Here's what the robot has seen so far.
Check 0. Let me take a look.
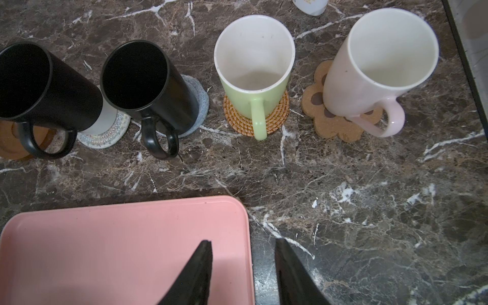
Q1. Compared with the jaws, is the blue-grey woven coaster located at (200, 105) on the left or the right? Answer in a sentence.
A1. In the photo, the blue-grey woven coaster located at (200, 105) is found to the left of the gripper.

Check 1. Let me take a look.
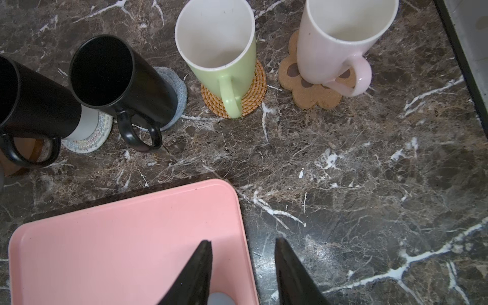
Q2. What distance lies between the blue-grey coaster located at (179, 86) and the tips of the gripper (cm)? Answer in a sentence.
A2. From the fingertips, the distance to the blue-grey coaster located at (179, 86) comes to 26.1 centimeters.

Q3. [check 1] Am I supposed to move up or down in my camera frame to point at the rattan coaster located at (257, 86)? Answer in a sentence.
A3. To be aimed dead at the rattan coaster located at (257, 86), I should move in my camera view up.

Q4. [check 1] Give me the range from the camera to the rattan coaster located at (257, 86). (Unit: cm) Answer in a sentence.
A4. The rattan coaster located at (257, 86) is at a depth of 26.9 centimeters.

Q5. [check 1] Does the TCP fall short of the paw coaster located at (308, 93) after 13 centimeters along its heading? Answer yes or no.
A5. yes

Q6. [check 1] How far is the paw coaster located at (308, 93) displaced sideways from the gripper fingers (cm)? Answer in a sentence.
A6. Relative to the jaws, the side-to-side position of the paw coaster located at (308, 93) is 9.7 centimeters to the right.

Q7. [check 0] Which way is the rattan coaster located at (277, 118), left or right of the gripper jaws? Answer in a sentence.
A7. For alignment with the rattan coaster located at (277, 118), the direction of travel is right.

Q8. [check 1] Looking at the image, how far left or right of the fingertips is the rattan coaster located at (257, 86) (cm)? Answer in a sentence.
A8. The sideways correction needed to align the end effector with the rattan coaster located at (257, 86) is 2.0 centimeters to the right.

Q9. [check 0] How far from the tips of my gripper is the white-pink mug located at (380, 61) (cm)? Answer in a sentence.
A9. The straight-line distance between the gripper tips and the white-pink mug located at (380, 61) is 25.5 centimeters.

